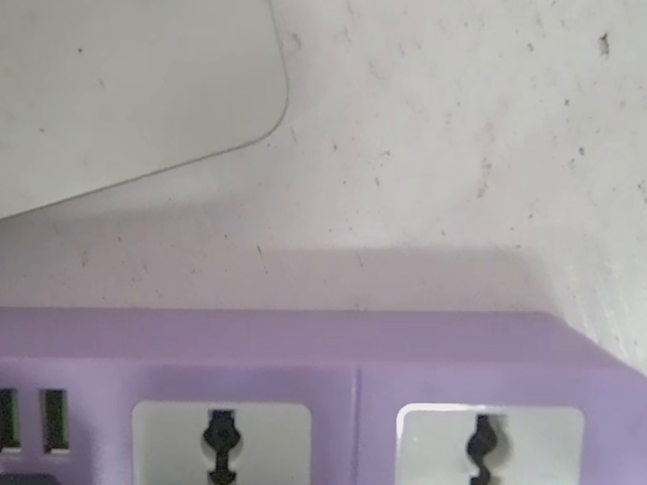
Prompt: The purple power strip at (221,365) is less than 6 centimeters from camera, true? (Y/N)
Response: N

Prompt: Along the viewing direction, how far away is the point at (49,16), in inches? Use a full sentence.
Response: Seen from the camera, the point at (49,16) lies at a depth of 4.3 inches.

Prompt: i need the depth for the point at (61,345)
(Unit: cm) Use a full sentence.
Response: The distance between the lens and the point at (61,345) is 11.0 centimeters.

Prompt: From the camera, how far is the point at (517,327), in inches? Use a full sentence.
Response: From where the picture was taken, the point at (517,327) is about 5.5 inches away.

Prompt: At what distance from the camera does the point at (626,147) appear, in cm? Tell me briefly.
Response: The depth of the point at (626,147) is 14.8 centimeters.

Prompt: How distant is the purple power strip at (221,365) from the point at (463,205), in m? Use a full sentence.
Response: Measured point to point, the point at (463,205) and the purple power strip at (221,365) are 0.064 meters apart.

